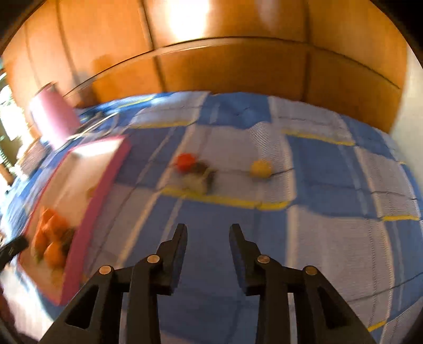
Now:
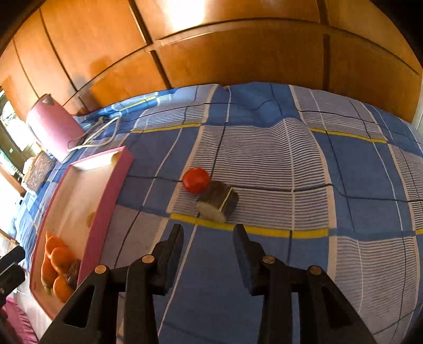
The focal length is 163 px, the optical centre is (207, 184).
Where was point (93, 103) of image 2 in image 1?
[93, 98]
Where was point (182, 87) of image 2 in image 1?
[177, 92]
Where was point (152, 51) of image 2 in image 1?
[155, 57]
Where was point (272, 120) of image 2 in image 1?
[251, 123]
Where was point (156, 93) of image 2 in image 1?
[153, 95]
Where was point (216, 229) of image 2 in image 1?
[198, 200]
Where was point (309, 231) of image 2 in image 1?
[275, 204]
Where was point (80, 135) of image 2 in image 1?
[77, 127]
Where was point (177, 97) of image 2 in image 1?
[172, 100]
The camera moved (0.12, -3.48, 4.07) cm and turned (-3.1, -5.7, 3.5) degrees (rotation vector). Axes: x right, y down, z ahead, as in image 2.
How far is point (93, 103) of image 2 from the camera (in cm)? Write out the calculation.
In image 1: (93, 98)
Lens distortion: too large to triangulate
Depth by eye ≈ 42.5 cm
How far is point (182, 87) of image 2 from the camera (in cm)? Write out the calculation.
In image 1: (177, 92)
Lens distortion: too large to triangulate
Depth by eye ≈ 35.5 cm
